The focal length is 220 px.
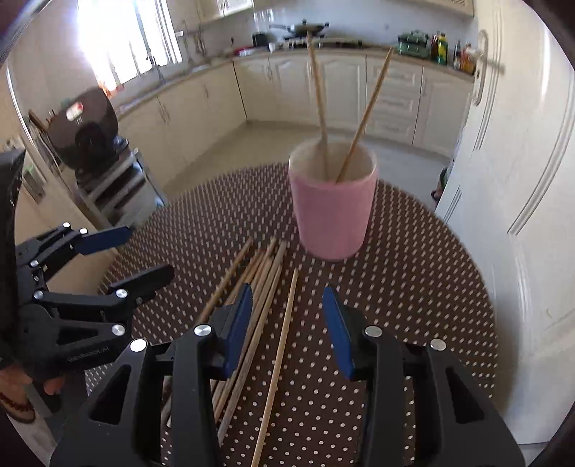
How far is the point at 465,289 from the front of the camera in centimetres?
18.8

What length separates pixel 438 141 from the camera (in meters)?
1.25

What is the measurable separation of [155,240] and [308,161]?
0.847 ft

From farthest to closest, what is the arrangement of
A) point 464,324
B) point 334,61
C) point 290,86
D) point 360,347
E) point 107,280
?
point 290,86
point 334,61
point 107,280
point 464,324
point 360,347

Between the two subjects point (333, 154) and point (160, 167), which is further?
point (160, 167)

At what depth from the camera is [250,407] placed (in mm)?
156

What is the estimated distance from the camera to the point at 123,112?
952 millimetres

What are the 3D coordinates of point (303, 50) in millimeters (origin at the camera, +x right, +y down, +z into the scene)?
(127, -1367, 1217)

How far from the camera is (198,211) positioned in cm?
32.6

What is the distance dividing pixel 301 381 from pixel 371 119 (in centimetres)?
173.9

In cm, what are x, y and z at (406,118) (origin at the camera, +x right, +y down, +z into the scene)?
(87.2, -84.4, 126.6)

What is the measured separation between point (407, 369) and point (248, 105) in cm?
226.6

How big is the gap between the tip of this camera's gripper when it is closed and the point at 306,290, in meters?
0.10

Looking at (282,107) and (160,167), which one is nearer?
(160,167)

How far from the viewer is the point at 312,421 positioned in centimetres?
14.3

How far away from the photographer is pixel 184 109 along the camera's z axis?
1.35m

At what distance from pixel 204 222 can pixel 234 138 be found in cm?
183.4

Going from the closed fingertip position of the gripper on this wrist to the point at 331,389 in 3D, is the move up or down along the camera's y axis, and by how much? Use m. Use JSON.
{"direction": "down", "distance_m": 0.101}

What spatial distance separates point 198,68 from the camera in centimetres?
153.7

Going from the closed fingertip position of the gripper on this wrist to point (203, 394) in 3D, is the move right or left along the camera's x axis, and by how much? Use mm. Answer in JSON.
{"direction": "left", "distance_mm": 24}

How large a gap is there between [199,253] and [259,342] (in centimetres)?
14.2

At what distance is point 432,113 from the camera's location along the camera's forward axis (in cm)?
112.2

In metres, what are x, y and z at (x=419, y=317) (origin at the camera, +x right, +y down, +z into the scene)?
(0.136, 0.083, 0.185)

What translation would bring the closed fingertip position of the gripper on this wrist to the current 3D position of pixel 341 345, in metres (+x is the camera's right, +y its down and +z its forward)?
(0.021, 0.008, -0.048)

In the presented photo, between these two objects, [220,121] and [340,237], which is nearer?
[340,237]

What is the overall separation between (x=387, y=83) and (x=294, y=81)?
73.5 cm

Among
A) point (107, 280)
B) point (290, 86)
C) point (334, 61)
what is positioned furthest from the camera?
point (290, 86)
